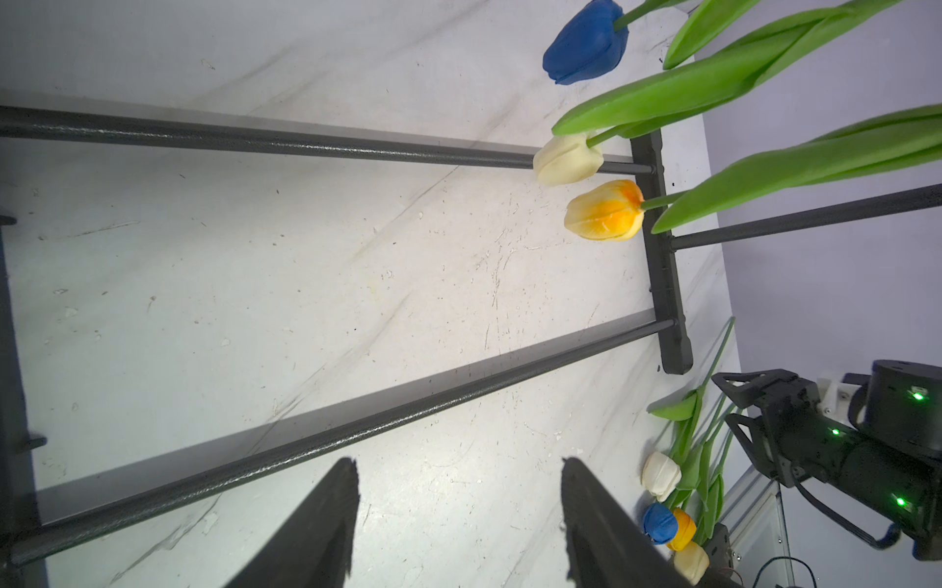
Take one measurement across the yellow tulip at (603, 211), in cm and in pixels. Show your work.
Actual size ≈ 2.7 cm
Edge pixels: (603, 184), (603, 240)
Size in the image = 240 − 184 = 56 px
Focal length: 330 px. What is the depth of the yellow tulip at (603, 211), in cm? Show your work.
Depth = focal length × actual size / size in the image = 330 × 2.7 / 56 = 15.9 cm
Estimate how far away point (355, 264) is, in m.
0.246
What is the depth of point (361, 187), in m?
0.252
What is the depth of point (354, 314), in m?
0.243
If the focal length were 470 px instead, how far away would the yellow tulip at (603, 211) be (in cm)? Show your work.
Depth = focal length × actual size / size in the image = 470 × 2.7 / 56 = 22.7 cm
